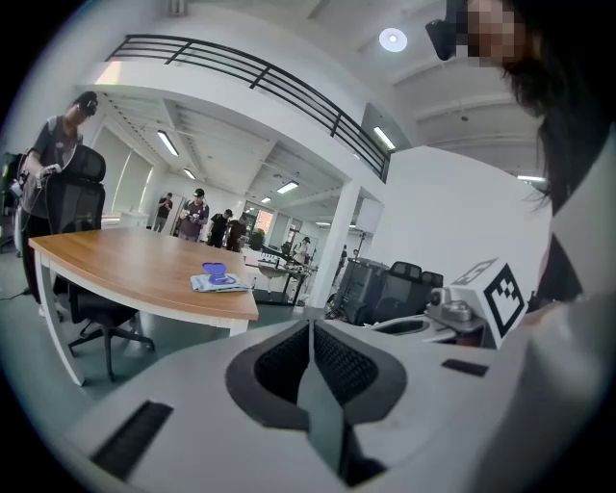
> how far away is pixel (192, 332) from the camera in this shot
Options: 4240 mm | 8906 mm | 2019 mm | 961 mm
961 mm
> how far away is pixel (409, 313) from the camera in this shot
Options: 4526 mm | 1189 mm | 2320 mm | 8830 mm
1189 mm
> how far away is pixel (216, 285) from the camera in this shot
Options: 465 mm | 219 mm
465 mm
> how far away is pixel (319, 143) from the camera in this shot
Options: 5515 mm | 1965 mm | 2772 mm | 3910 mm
1965 mm
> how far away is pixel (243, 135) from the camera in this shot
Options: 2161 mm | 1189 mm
2161 mm
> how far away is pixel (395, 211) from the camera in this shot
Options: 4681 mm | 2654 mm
2654 mm
